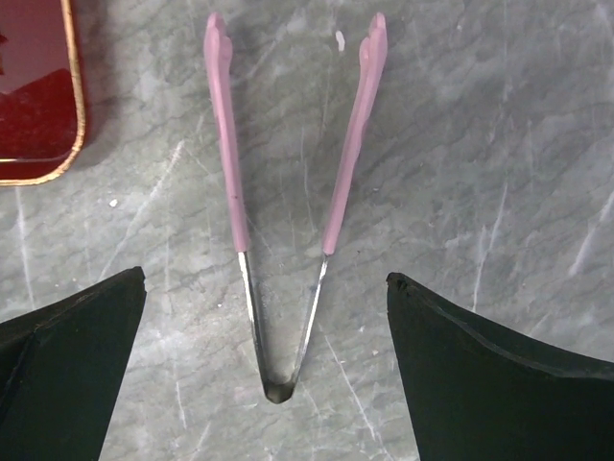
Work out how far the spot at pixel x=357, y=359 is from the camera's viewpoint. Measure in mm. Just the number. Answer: 221
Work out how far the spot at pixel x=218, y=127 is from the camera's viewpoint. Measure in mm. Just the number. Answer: 187
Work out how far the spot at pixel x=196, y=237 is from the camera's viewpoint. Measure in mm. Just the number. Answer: 203
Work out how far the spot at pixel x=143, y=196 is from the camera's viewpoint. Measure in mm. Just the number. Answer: 197
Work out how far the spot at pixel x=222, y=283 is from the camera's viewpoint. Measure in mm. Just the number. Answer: 209
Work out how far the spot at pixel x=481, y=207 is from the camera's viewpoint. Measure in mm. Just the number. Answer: 201
